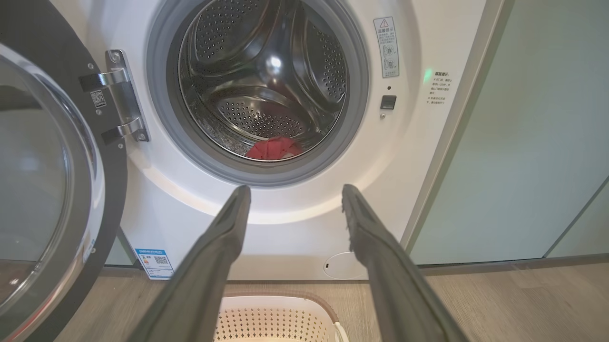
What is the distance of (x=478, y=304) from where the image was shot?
22.52 inches

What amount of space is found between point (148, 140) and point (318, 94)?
0.947 ft

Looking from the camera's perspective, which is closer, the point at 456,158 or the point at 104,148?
the point at 104,148

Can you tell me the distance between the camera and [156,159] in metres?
0.40

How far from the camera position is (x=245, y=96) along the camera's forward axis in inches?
14.97

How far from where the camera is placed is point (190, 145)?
394mm

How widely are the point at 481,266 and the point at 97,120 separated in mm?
957

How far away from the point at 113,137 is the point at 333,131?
32.7 centimetres

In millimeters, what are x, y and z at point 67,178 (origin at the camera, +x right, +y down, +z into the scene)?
(-275, 17, 260)

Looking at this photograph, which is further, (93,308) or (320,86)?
(93,308)

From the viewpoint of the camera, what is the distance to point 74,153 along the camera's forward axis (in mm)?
252

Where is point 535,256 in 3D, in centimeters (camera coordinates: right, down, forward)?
(62.6, 25.0, 59.7)

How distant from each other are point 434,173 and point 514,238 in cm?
33.7

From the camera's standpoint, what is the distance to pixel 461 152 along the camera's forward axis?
406 mm

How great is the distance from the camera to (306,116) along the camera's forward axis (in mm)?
390

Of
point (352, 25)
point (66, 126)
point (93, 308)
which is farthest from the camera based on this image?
point (93, 308)

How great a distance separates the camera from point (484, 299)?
0.58 m

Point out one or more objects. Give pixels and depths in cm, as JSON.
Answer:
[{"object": "steel drum", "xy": [266, 85], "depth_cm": 36.6}]
